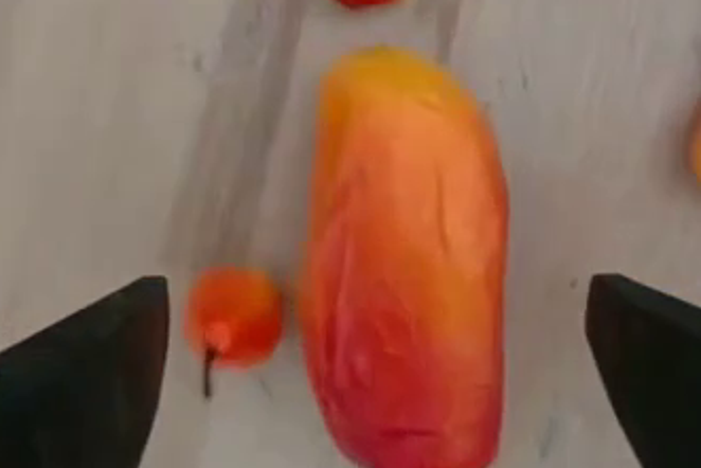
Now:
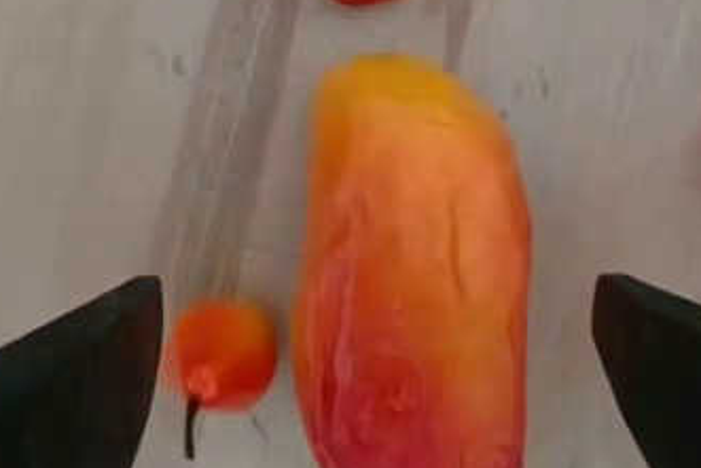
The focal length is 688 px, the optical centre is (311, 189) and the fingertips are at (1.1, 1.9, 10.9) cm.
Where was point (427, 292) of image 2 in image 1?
[417, 251]
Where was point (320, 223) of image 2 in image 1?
[323, 194]
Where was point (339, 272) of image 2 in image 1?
[340, 234]
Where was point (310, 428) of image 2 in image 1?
[314, 376]
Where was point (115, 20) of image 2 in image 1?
[141, 22]
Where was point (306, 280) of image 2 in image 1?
[310, 243]
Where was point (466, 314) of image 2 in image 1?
[452, 270]
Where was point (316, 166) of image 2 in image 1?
[321, 144]
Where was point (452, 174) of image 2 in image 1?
[440, 152]
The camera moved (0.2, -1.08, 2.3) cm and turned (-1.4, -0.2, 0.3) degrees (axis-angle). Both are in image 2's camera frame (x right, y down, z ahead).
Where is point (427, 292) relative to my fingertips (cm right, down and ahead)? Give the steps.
Same point in image 1: (417, 251)
Lens distortion: small
With the camera's turn undone = (417, 251) rotated by (1.4, 0.2, -0.3) degrees = (420, 234)
Parallax in y = 234 - 292 = -58 px
Pixels from centre = 234 - 189 = 45 px
Depth = (focal length · move down - pixels from centre · move ahead) / parallax = (688 · (-1.08) - 45 · 2.3) / (-58) = (-743.04 - 103.5) / (-58) = -846.54 / (-58) = 14.6 cm
Right of the camera = (x - centre x) · depth / focal length = (427 - 311) · 14.6 / 688 = 2.5 cm
Down from the camera = (y - centre y) · depth / focal length = (292 - 189) · 14.6 / 688 = 2.2 cm
From the fingertips = (right, down, depth) - fingertips = (2.5, 2.2, 14.6) - (1.1, 1.9, 10.9) = (1.4, 0.3, 3.7) cm
Between the fingers? no
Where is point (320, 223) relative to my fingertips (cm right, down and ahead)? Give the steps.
Same point in image 1: (323, 194)
Lens distortion: small
With the camera's turn undone = (323, 194) rotated by (1.4, 0.2, -0.3) degrees = (325, 177)
Parallax in y = 177 - 223 = -46 px
Pixels from centre = 177 - 189 = -12 px
Depth = (focal length · move down - pixels from centre · move ahead) / parallax = (688 · (-1.08) - (-12) · 2.3) / (-46) = (-743.04 - (-27.6)) / (-46) = -715.44 / (-46) = 15.6 cm
Right of the camera = (x - centre x) · depth / focal length = (320 - 311) · 15.6 / 688 = 0.2 cm
Down from the camera = (y - centre y) · depth / focal length = (223 - 189) · 15.6 / 688 = 0.8 cm
From the fingertips = (right, down, depth) - fingertips = (0.2, 0.8, 15.6) - (1.1, 1.9, 10.9) = (-0.9, -1.1, 4.7) cm
Between the fingers? no
